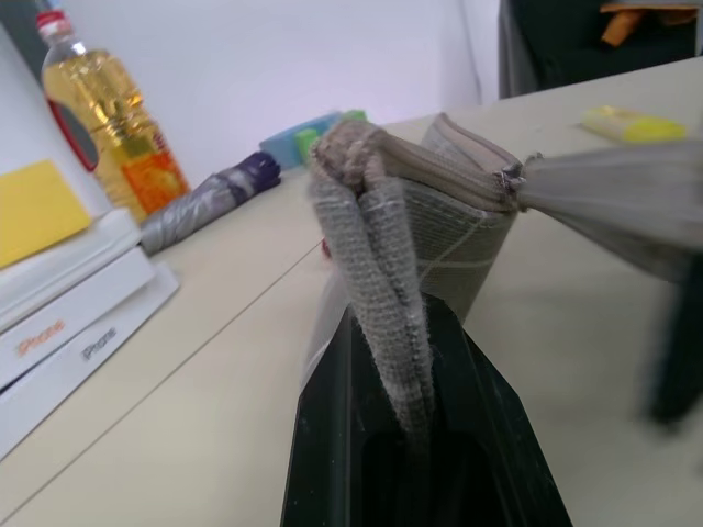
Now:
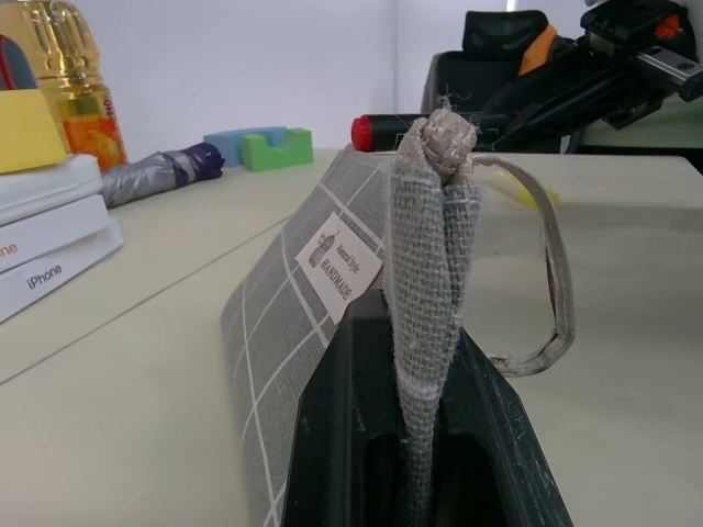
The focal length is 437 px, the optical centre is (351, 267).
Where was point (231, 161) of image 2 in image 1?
[289, 163]
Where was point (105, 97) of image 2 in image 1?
[155, 131]
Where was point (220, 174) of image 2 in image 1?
[278, 180]
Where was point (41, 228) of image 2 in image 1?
[84, 297]
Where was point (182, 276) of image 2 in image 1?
[226, 321]
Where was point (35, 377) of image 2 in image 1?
[70, 478]
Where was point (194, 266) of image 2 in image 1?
[239, 306]
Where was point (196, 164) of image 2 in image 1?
[251, 177]
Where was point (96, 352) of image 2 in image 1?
[129, 440]
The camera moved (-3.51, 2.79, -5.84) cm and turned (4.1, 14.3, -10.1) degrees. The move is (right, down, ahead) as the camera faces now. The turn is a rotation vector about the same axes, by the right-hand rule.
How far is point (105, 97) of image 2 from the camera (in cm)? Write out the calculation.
Match in image 1: (155, 131)
Lens distortion: small
Without the rotation = (155, 131) rotated by (-4.1, -14.3, 10.1) degrees = (42, 100)
Parallax in x = 42 - 105 = -63 px
Pixels from centre = 42 - 351 = -309 px
Depth = (focal length * move right - pixels from centre * move ahead) / parallax = (437 * (-3.51) - (-309) * (-5.84)) / (-63) = (-1533.87 - 1804.56) / (-63) = -3338.43 / (-63) = 53.0 cm
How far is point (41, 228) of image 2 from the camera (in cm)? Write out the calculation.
Match in image 1: (84, 297)
Lens distortion: small
Without the rotation = (84, 297) rotated by (-4.1, -14.3, 10.1) degrees = (-103, 269)
Parallax in x = -103 - 41 = -144 px
Pixels from centre = -103 - 351 = -454 px
Depth = (focal length * move right - pixels from centre * move ahead) / parallax = (437 * (-3.51) - (-454) * (-5.84)) / (-144) = (-1533.87 - 2651.36) / (-144) = -4185.23 / (-144) = 29.1 cm
